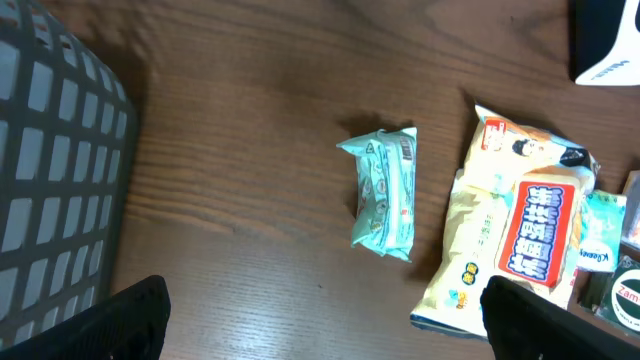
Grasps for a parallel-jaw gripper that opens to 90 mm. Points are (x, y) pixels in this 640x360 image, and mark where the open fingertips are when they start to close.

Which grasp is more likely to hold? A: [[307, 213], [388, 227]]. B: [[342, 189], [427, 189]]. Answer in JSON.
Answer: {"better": "B", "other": "finger_hits_object"}

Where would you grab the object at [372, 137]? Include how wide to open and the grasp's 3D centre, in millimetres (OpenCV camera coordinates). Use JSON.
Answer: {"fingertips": [[347, 188], [421, 194]], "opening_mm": 72, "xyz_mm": [59, 10, 308]}

